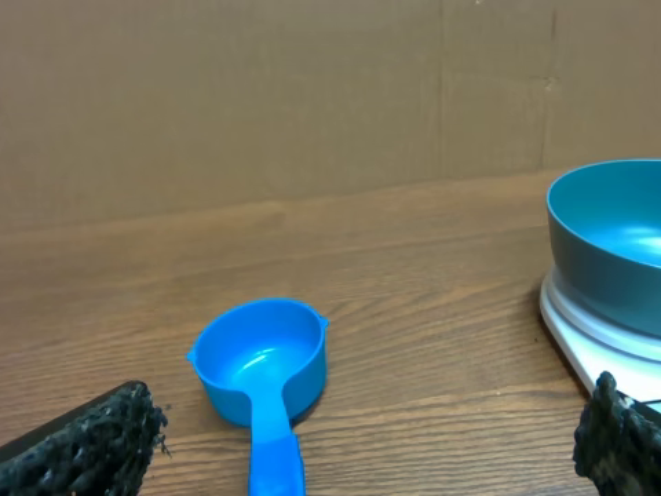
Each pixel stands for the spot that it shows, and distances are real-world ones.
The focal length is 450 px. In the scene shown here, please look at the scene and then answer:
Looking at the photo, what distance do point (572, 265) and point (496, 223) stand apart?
21.8cm

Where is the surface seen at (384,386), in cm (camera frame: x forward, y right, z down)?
(31.0, 3.8, 9.7)

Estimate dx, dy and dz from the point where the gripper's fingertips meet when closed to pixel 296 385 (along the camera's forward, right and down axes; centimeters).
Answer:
(17.9, -2.9, 4.9)

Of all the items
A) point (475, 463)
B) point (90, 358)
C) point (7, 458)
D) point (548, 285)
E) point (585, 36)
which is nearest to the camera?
point (7, 458)

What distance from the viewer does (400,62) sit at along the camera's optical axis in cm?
53.8

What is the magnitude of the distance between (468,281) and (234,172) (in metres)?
0.345

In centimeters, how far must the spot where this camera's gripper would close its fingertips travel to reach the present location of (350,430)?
20.6

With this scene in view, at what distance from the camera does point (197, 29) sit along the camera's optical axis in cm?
52.0

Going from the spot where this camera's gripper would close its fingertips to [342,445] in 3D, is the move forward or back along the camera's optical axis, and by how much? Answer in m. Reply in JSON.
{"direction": "forward", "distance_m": 0.180}

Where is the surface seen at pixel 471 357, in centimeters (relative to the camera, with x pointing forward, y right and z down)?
(32.1, 10.4, 8.1)

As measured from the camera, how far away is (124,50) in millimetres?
530

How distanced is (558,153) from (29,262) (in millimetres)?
677

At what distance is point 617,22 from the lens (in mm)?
517

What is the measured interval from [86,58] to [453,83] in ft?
1.413

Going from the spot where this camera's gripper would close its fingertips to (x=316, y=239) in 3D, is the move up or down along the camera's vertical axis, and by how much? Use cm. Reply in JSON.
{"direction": "up", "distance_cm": 4.4}

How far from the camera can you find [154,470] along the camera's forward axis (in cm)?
28.1

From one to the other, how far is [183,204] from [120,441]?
561 millimetres

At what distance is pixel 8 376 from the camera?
37.6 centimetres

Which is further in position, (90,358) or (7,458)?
(90,358)

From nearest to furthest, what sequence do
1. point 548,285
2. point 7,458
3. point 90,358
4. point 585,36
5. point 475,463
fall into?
point 7,458 < point 475,463 < point 548,285 < point 90,358 < point 585,36

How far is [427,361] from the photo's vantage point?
0.323 metres

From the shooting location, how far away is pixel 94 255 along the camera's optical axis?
21.27 inches

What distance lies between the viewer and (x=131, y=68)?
1.768ft

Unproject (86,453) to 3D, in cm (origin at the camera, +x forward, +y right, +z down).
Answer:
(7.9, -4.1, 3.4)

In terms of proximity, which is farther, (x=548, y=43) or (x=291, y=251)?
(x=548, y=43)

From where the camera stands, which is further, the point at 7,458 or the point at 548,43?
the point at 548,43

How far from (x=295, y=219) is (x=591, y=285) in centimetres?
36.2
